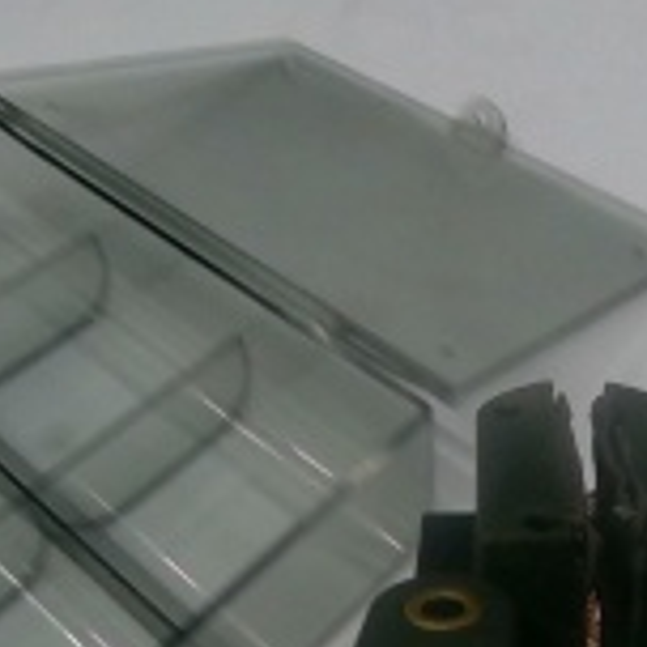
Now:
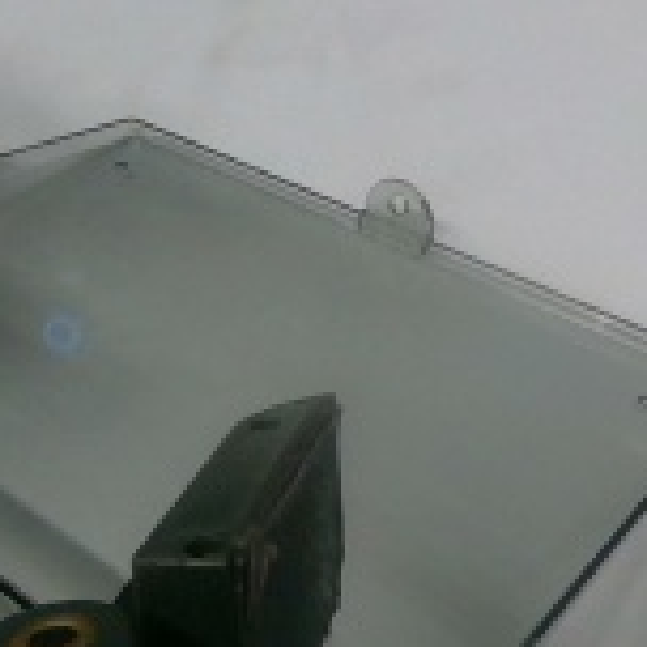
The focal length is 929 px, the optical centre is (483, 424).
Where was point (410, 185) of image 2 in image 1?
[493, 104]
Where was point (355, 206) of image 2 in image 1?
[451, 117]
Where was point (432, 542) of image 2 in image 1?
[491, 317]
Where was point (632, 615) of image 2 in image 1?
[616, 368]
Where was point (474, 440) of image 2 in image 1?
[524, 264]
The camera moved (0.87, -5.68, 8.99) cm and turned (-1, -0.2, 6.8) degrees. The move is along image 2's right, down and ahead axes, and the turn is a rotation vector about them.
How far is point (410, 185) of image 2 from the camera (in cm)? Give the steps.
In image 1: (493, 104)
Lens distortion: small
Without the rotation = (493, 104) rotated by (1, 0.2, -6.8) degrees = (457, 87)
Parallax in y = 87 − 185 = -98 px
Pixels from centre = 87 − 424 = -337 px
Depth = (focal length × move down − pixels from centre × move ahead) ÷ parallax = (929 × (-5.68) − (-337) × 8.99) ÷ (-98) = (-5276.72 − (-3029.63)) ÷ (-98) = -2247.09 ÷ (-98) = 22.9 cm
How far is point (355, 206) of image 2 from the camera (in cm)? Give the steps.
In image 1: (451, 117)
Lens distortion: small
Without the rotation = (451, 117) rotated by (1, 0.2, -6.8) degrees = (417, 105)
Parallax in y = 105 − 206 = -101 px
Pixels from centre = 105 − 424 = -319 px
Depth = (focal length × move down − pixels from centre × move ahead) ÷ parallax = (929 × (-5.68) − (-319) × 8.99) ÷ (-101) = (-5276.72 − (-2867.81)) ÷ (-101) = -2408.91 ÷ (-101) = 23.9 cm
